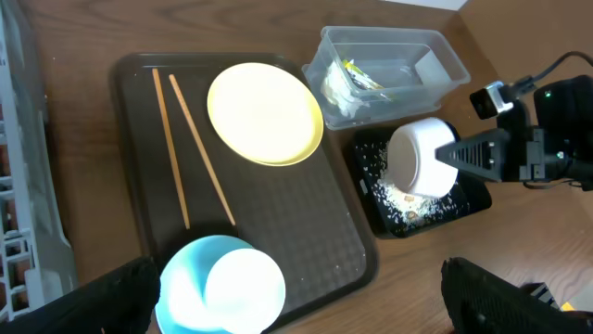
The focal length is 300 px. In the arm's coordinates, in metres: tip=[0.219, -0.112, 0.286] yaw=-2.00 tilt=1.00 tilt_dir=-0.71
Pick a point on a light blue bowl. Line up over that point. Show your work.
Light blue bowl: at (183, 318)
Going straight down, the gripper lands at: (202, 306)
Gap right in the image ≈ -0.008 m
Gap up in the image ≈ -0.010 m
Image right, in the arm's axes = (cos(yaw), sin(yaw)) = (cos(-2.00), sin(-2.00)) = (-0.416, -0.909)
Image up, in the arm's axes = (-sin(yaw), cos(yaw)) = (0.909, -0.416)
Move = gap right × image right + gap up × image up = -0.008 × (-0.416, -0.909) + (-0.010) × (0.909, -0.416) = (-0.006, 0.011) m
Goal = tip + move = (0.219, -0.112) + (-0.006, 0.011) = (0.213, -0.101) m
Distance to move = √((-0.006)² + 0.011²) = 0.013 m
Lined up already (within 0.02 m)? 0.013 < 0.02, so yes
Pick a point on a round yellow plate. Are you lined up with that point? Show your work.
Round yellow plate: at (264, 111)
Going straight down, the gripper lands at: (202, 306)
Gap right in the image ≈ 0.060 m
Gap up in the image ≈ 0.286 m
Image right, in the arm's axes = (cos(yaw), sin(yaw)) = (cos(-2.00), sin(-2.00)) = (-0.416, -0.909)
Image up, in the arm's axes = (-sin(yaw), cos(yaw)) = (0.909, -0.416)
Move = gap right × image right + gap up × image up = 0.060 × (-0.416, -0.909) + 0.286 × (0.909, -0.416) = (0.235, -0.174) m
Goal = tip + move = (0.219, -0.112) + (0.235, -0.174) = (0.454, -0.286) m
Distance to move = √(0.235² + (-0.174)²) = 0.292 m
Lined up (within 0.02 m)? 0.292 ≥ 0.02, so no
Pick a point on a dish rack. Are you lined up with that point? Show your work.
Dish rack: at (38, 269)
Going straight down, the gripper lands at: (202, 306)
Gap right in the image ≈ -0.124 m
Gap up in the image ≈ 0.018 m
Image right, in the arm's axes = (cos(yaw), sin(yaw)) = (cos(-2.00), sin(-2.00)) = (-0.416, -0.909)
Image up, in the arm's axes = (-sin(yaw), cos(yaw)) = (0.909, -0.416)
Move = gap right × image right + gap up × image up = -0.124 × (-0.416, -0.909) + 0.018 × (0.909, -0.416) = (0.068, 0.105) m
Goal = tip + move = (0.219, -0.112) + (0.068, 0.105) = (0.287, -0.007) m
Distance to move = √(0.068² + 0.105²) = 0.125 m
Lined up (within 0.02 m)? 0.125 ≥ 0.02, so no
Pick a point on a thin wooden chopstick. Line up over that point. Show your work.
Thin wooden chopstick: at (171, 77)
Going straight down, the gripper lands at: (202, 306)
Gap right in the image ≈ -0.083 m
Gap up in the image ≈ 0.305 m
Image right, in the arm's axes = (cos(yaw), sin(yaw)) = (cos(-2.00), sin(-2.00)) = (-0.416, -0.909)
Image up, in the arm's axes = (-sin(yaw), cos(yaw)) = (0.909, -0.416)
Move = gap right × image right + gap up × image up = -0.083 × (-0.416, -0.909) + 0.305 × (0.909, -0.416) = (0.312, -0.051) m
Goal = tip + move = (0.219, -0.112) + (0.312, -0.051) = (0.531, -0.163) m
Distance to move = √(0.312² + (-0.051)²) = 0.316 m
Lined up already (within 0.02 m)? 0.316 ≥ 0.02, so no
